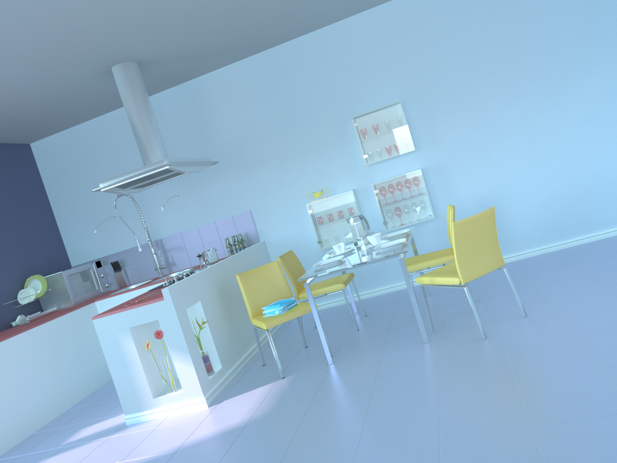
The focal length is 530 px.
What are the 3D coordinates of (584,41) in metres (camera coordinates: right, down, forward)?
(2.26, -1.55, 4.37)

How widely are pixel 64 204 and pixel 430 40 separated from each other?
4.05 metres

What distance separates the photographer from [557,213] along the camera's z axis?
181 inches

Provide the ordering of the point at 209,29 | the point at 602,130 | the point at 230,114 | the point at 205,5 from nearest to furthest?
1. the point at 205,5
2. the point at 209,29
3. the point at 602,130
4. the point at 230,114

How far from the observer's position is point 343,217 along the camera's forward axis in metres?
4.87

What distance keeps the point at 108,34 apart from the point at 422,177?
2705 millimetres

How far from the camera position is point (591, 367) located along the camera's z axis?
2.34 metres

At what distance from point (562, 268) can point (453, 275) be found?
1.32 metres

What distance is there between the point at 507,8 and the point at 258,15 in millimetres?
2098

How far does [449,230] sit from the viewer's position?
4049mm

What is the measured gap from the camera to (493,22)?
4506mm

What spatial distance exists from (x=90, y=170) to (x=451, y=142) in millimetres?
3650

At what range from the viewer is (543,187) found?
459cm

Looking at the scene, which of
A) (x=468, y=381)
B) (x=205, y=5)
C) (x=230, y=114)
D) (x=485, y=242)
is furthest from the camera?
(x=230, y=114)

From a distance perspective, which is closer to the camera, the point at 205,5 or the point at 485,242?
the point at 485,242

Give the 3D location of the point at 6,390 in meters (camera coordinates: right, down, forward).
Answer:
(-2.21, 1.16, 3.90)

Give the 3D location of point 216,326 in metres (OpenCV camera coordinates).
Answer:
(-0.66, 0.67, 3.79)

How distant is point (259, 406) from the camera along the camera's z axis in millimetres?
3121

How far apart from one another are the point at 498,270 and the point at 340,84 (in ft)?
7.09

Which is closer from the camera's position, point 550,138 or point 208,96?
point 550,138

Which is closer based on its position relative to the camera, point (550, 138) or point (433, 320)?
point (433, 320)

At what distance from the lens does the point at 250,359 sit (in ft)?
13.6

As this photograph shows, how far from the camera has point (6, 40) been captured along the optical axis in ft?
10.4
